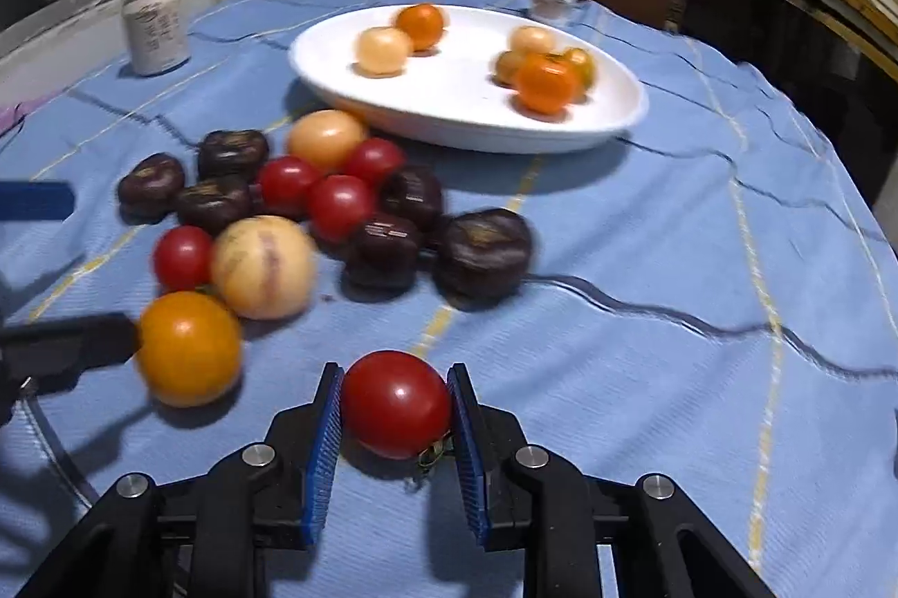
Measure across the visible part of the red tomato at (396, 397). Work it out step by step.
Real span ≈ 2.9 cm
Opposite edges: (396, 350), (396, 460)
Apparent span = 460 - 350 = 110 px
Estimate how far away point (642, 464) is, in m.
0.12
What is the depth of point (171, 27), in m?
0.32
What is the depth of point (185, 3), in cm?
117.7
